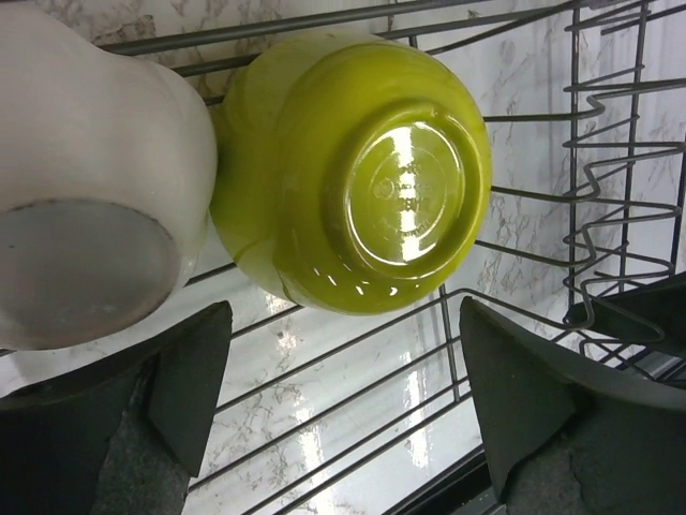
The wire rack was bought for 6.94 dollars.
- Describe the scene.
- A glossy yellow-green piece of crockery and a white one rest upside down in a dark wire rack. The rack stands on a white, marble-patterned surface that reflects some light. Two dark gripper fingers reach in from the bottom of the view.
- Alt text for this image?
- A shiny yellow-green piece of crockery and a white one sit upside down in a wire rack, with dark gripper fingers in front.
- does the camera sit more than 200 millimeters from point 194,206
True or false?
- False
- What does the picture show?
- It shows a gripper's view of green and white crockery turned upside down in a metal wire rack.
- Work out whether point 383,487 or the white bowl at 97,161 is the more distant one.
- Point 383,487 sits farther back.
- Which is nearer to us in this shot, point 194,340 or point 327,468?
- Closer: point 194,340
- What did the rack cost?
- 6.94 dollars
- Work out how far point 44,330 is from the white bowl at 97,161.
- Straight line: 44 millimeters.
